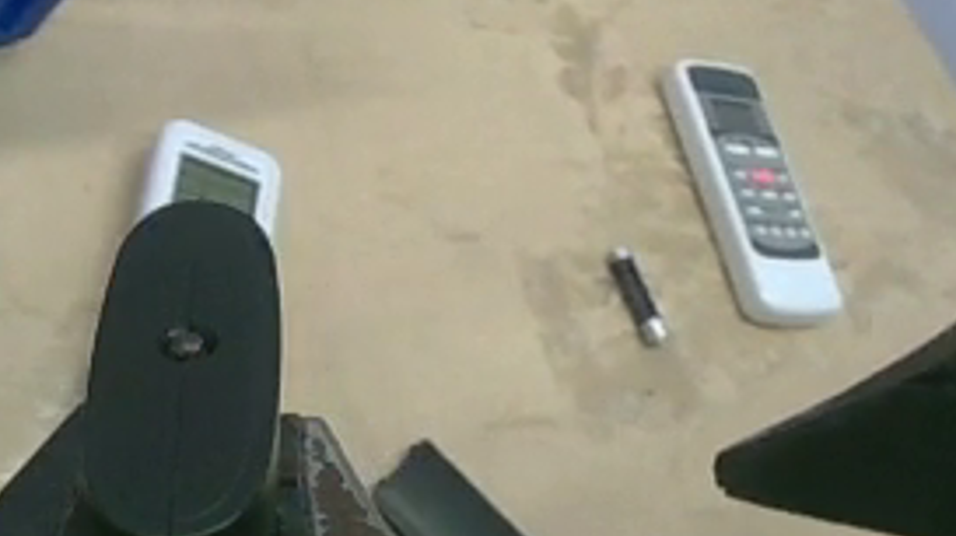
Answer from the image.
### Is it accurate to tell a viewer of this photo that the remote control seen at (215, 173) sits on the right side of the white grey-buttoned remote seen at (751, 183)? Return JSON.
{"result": "no"}

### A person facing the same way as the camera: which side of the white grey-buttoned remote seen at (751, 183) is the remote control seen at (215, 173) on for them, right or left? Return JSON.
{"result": "left"}

